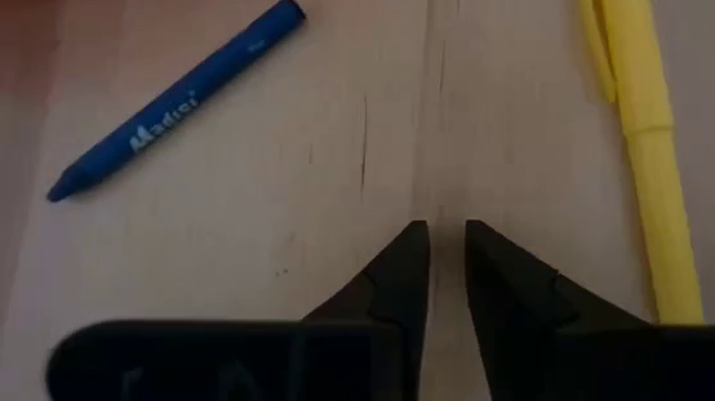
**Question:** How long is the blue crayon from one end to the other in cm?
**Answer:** 8.3

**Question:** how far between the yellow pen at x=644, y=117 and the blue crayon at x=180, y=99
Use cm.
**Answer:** 11.6

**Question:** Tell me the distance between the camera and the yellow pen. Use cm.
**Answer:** 9.6

